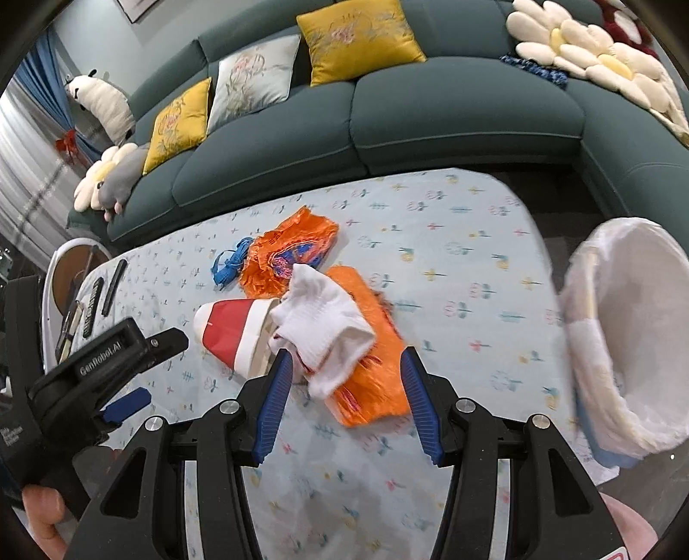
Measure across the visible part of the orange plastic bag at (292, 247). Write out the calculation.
Actual size ~ 13.2 cm
Edge pixels: (243, 289), (327, 218)
Apparent size = sqrt((327 - 243)**2 + (289 - 218)**2) = 110 px
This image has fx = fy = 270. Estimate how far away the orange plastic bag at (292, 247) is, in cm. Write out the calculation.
Depth = focal length * actual size / apparent size = 270 * 13.2 / 110 = 32.4 cm
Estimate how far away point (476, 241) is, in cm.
24.9
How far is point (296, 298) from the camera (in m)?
0.235
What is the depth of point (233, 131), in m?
0.774
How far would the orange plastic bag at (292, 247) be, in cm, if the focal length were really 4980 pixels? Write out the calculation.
Depth = focal length * actual size / apparent size = 4980 * 13.2 / 110 = 597.6 cm
